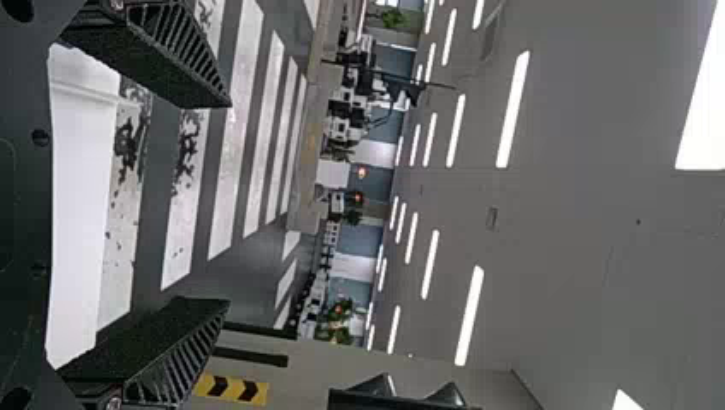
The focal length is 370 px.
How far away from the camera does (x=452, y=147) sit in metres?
6.545

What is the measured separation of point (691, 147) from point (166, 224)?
2.895 metres

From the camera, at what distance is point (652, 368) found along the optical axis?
1.784 metres

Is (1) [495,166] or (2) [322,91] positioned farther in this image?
(2) [322,91]

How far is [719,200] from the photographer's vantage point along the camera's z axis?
5.256 feet

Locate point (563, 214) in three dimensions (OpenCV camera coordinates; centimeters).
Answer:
(151.7, 8.4, 278.8)

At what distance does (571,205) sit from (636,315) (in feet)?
3.130

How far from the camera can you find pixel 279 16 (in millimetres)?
3935

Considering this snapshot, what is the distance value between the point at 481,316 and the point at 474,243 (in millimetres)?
979

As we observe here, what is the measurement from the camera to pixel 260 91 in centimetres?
375.6

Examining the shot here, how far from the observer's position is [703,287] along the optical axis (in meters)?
1.598

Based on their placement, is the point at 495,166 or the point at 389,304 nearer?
the point at 495,166

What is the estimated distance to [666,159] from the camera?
75.51 inches

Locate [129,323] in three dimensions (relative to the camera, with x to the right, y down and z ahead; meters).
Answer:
(-1.325, 0.686, 2.086)

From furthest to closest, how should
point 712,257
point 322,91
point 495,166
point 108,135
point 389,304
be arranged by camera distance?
point 389,304 > point 322,91 > point 495,166 > point 712,257 > point 108,135

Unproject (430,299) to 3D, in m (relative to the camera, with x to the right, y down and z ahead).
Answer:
(1.133, 1.629, 6.238)

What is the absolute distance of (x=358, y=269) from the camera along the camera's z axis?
15036 mm

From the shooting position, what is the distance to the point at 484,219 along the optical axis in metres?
4.412

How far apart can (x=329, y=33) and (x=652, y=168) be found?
6387 millimetres

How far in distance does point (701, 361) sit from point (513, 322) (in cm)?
174.0

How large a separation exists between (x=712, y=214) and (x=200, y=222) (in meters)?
3.045

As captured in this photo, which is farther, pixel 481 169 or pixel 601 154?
pixel 481 169

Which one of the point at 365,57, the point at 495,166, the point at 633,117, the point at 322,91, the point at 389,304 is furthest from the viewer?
the point at 389,304
